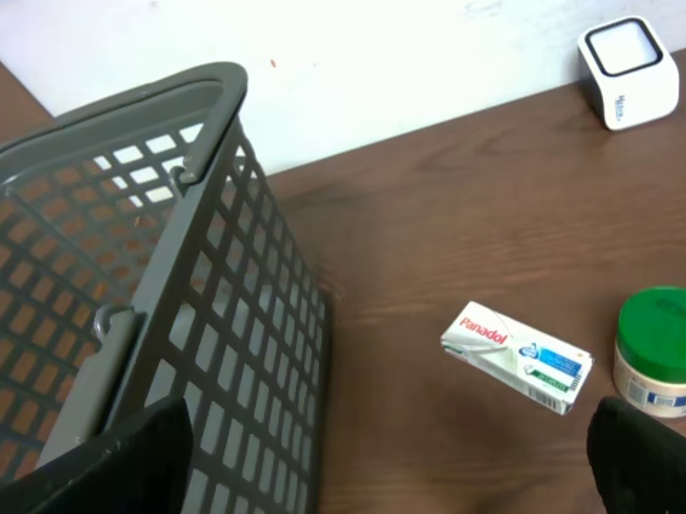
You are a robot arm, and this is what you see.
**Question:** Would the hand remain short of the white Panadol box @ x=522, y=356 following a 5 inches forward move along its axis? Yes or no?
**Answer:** yes

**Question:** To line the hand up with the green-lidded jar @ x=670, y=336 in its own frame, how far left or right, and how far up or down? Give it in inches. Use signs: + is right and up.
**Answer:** [+7.4, -4.3]

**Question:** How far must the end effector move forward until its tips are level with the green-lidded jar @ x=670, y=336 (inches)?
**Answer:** 7.2

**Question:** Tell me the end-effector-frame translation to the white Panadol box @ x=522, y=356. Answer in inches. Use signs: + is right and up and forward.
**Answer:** [+4.3, -6.8, +9.5]

